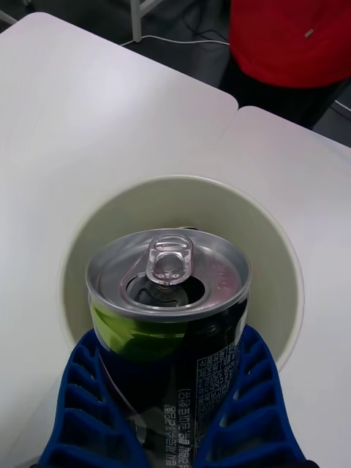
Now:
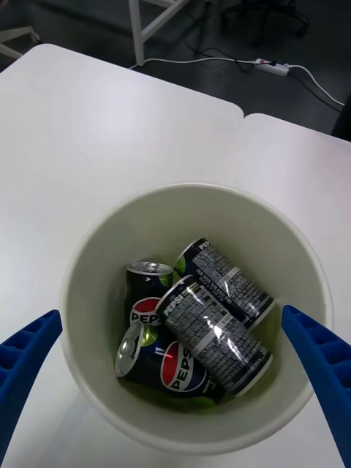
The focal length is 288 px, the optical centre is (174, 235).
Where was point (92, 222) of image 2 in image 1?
[82, 204]
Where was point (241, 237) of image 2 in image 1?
[227, 229]
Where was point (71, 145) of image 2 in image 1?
[63, 124]
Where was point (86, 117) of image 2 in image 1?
[80, 95]
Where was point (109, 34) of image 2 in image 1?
[105, 5]
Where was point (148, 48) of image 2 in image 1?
[146, 24]
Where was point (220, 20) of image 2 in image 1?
[221, 0]
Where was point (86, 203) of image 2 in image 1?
[76, 184]
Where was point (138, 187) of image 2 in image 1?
[129, 171]
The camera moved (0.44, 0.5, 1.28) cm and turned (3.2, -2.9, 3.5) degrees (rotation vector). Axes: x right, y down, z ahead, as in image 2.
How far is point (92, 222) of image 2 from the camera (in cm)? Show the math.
Match in image 1: (82, 204)
Lens distortion: small
Corrected for the turn = (82, 204) rotated by (-3.2, 2.9, -3.5) degrees = (97, 226)
Parallax in x = 97 - 92 = 5 px, too small to triangulate
Depth by eye ≈ 51.1 cm
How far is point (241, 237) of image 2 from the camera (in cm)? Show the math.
Match in image 1: (227, 229)
Lens distortion: small
Corrected for the turn = (227, 229) rotated by (-3.2, 2.9, -3.5) degrees = (242, 241)
Parallax in y = 241 - 237 = 4 px, too small to triangulate
Depth by eye ≈ 30.2 cm
